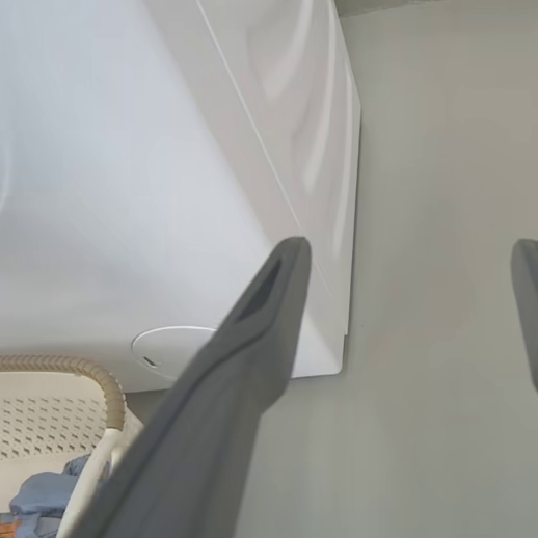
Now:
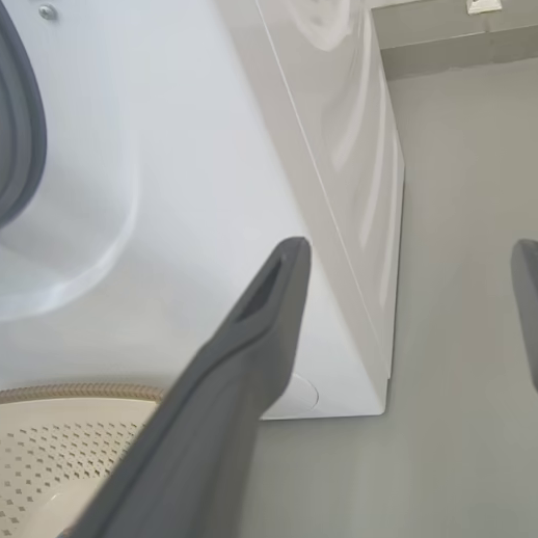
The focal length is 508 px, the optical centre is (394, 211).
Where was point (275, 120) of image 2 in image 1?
[175, 26]
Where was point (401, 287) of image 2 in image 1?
[358, 237]
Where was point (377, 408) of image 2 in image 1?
[333, 367]
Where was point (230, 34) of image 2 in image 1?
out of view
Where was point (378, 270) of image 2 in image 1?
[330, 218]
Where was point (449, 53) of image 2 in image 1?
out of view
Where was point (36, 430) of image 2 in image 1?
out of view
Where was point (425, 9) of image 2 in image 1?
out of view
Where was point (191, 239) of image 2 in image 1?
[87, 183]
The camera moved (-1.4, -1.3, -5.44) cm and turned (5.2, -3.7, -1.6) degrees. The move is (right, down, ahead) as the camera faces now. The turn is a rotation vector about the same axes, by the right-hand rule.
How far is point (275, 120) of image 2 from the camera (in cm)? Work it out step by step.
In image 1: (175, 26)
Lens distortion: small
Without the rotation = (175, 26) rotated by (-5.2, 3.7, 1.6) degrees = (223, 75)
Disparity in x = 223 - 275 = -52 px
Pixels from centre = 223 - 394 = -171 px
Depth = (focal length * move right - pixels from centre * move ahead) / disparity = (508 * (-1.4) - (-171) * (-5.44)) / (-52) = (-711.2 - 930.24) / (-52) = -1641.44 / (-52) = 31.6 cm
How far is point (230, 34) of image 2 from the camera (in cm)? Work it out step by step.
In image 1: out of view, so can't triangulate
Estimated depth ≈ 26.1 cm
